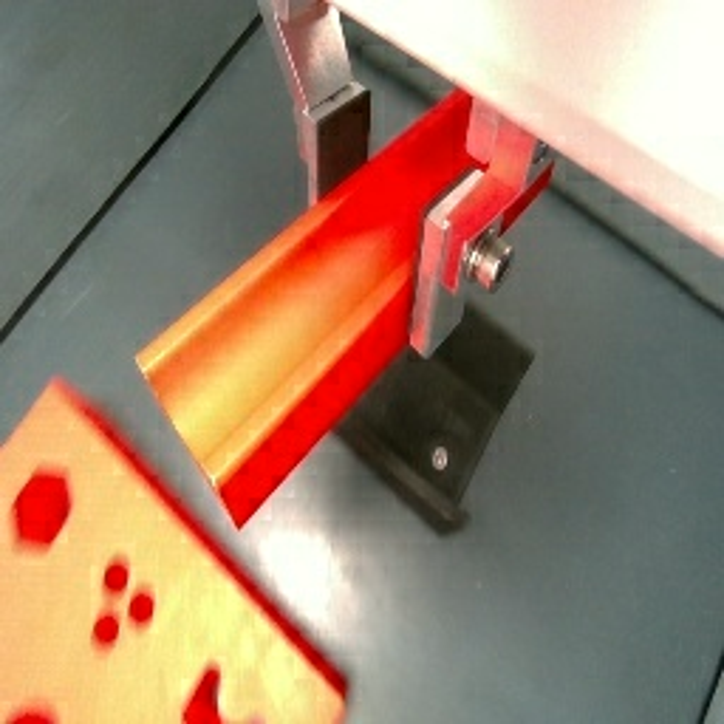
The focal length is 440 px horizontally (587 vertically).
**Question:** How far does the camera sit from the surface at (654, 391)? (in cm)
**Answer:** 31.9 cm

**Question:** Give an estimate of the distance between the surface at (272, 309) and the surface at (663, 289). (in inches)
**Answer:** 13.5 in

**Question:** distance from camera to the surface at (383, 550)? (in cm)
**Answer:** 29.5 cm

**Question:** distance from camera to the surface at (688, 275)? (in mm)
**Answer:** 333 mm

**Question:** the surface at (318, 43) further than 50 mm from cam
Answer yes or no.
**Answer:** Yes

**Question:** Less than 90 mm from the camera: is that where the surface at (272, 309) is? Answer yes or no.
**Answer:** No

